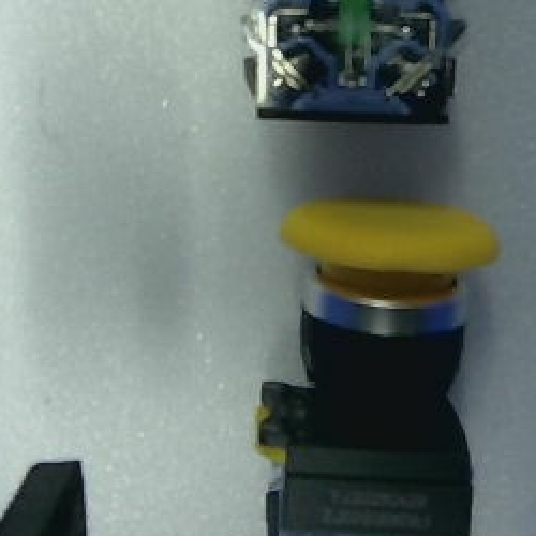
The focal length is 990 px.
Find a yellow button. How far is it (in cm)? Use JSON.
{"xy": [341, 232], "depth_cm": 17.1}
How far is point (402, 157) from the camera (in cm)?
19.5
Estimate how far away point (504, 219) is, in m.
0.196
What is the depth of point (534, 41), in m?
0.193
